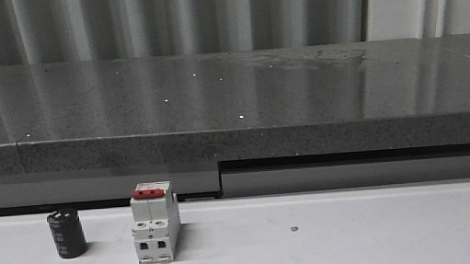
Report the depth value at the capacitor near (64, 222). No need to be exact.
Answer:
47cm.
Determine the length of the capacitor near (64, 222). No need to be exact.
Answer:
5cm.
